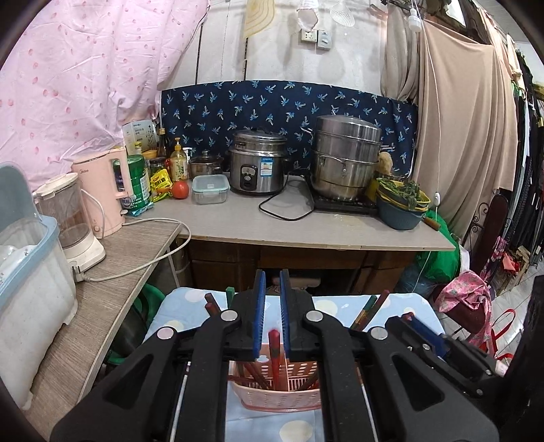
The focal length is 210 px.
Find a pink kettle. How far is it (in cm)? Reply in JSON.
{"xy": [102, 190], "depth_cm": 44.9}
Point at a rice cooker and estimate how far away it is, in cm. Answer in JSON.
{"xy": [257, 162], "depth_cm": 80.3}
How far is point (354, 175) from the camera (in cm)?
74.0
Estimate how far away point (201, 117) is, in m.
0.985
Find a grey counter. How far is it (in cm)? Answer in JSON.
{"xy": [306, 224], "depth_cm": 71.0}
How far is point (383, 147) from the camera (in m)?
0.973
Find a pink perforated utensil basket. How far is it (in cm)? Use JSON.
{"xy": [277, 395], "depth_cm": 17.1}
